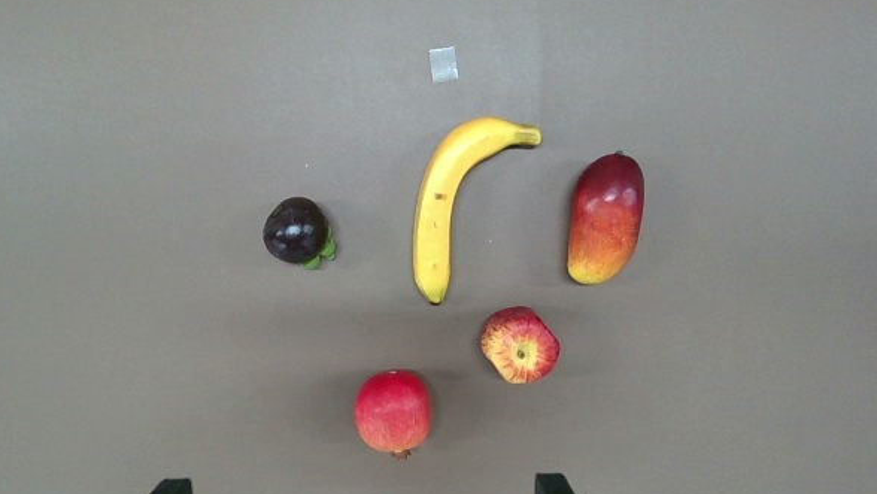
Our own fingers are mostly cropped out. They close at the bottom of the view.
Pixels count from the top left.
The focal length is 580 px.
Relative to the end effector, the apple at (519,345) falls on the right.
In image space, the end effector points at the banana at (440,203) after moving up.
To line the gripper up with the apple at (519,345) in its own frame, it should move 0.114 metres to the right and 0.037 metres down.
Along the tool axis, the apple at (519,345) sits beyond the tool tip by 0.357 metres.
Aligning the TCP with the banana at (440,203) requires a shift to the right.
